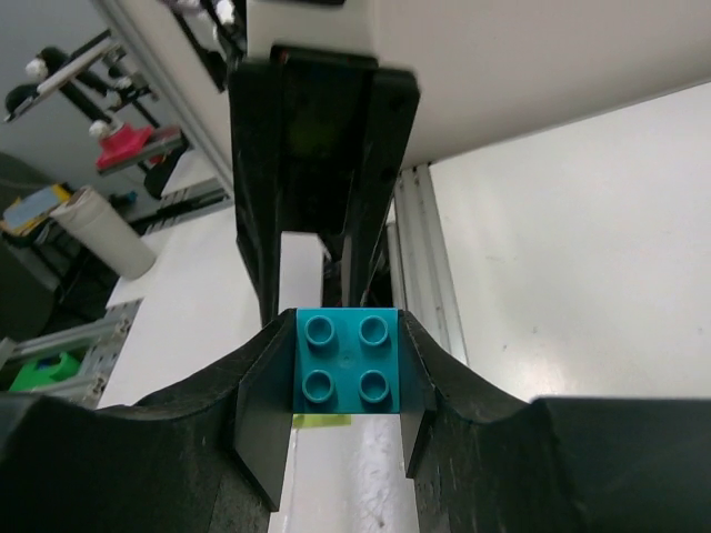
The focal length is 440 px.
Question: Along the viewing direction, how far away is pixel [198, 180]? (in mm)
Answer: 1101

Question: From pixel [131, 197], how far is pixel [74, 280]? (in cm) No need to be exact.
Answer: 67

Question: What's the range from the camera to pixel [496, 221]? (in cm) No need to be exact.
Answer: 65

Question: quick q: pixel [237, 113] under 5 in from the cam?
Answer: No.

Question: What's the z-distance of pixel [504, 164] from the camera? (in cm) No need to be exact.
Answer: 73

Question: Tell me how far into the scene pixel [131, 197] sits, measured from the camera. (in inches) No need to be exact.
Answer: 103

